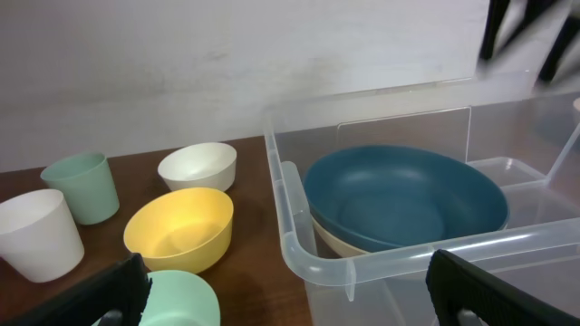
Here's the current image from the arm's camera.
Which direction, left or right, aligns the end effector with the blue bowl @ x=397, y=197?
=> right
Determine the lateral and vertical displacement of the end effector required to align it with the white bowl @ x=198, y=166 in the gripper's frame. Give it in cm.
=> left by 15.8 and down by 15.1
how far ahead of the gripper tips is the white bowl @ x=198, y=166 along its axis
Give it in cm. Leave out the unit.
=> 37.5
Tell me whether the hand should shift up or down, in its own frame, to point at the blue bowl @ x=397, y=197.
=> down
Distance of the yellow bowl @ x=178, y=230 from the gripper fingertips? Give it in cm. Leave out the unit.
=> 31.7
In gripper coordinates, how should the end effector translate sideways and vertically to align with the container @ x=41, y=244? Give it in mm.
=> left by 261 and down by 138
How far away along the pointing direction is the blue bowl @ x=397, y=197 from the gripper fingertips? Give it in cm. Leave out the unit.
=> 23.6
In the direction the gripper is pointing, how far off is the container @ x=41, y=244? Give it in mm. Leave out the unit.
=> 164
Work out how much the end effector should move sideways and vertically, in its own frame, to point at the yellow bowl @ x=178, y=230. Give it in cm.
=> left by 14.4 and down by 16.8
